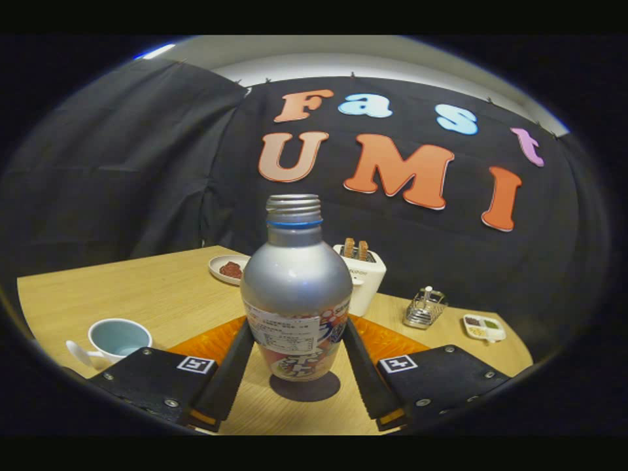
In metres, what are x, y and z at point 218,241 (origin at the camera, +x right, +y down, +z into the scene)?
(-0.460, 0.028, 0.967)

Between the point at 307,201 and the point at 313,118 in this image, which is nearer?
the point at 307,201

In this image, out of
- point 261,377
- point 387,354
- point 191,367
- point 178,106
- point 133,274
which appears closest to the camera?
point 191,367

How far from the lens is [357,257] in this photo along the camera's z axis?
0.541 meters

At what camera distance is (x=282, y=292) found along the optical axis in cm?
9.8

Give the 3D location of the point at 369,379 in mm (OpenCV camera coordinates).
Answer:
(28, 75, 75)

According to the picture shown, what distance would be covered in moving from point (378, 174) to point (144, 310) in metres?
0.849

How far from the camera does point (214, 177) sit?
92.3 cm

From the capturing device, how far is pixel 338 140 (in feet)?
2.611

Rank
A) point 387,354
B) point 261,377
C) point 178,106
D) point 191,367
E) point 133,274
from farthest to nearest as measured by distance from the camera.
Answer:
point 178,106 > point 133,274 > point 261,377 > point 387,354 > point 191,367

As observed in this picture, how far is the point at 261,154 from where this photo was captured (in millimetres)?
920

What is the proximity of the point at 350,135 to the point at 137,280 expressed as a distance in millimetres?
917

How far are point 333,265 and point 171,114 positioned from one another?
99.8 cm

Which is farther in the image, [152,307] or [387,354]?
[152,307]

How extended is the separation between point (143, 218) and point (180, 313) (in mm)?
614

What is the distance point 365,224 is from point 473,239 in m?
0.443

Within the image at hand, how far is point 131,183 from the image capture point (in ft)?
1.894

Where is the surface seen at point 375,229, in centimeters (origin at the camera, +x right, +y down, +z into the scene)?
(23.4, -2.5, 78.6)

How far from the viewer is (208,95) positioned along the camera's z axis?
2.362 feet

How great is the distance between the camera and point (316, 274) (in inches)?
4.07

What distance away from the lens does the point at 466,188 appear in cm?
64.0

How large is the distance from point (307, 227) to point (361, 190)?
73.3 centimetres
